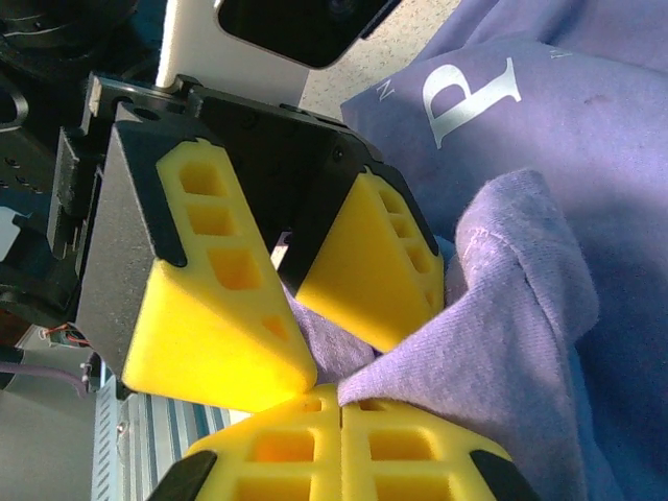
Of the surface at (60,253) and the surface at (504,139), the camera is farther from the surface at (504,139).
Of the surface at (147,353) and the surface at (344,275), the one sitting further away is the surface at (344,275).
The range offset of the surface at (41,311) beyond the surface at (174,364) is 27.8 centimetres.
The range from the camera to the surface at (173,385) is 8.3 centimetres.
